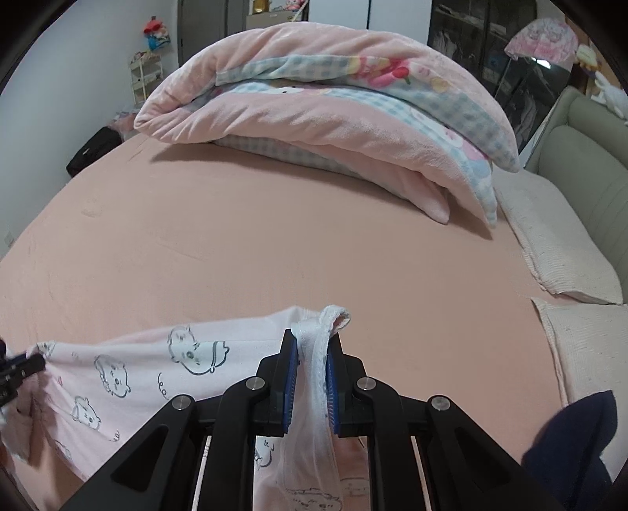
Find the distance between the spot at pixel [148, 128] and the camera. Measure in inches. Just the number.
18.0
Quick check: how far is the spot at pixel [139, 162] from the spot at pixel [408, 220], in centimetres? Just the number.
80.9
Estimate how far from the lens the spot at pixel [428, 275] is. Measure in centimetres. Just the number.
33.2
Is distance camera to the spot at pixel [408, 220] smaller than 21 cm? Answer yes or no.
No
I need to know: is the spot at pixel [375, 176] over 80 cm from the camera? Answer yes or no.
No
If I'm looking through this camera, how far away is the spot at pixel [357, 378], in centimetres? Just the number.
7.7
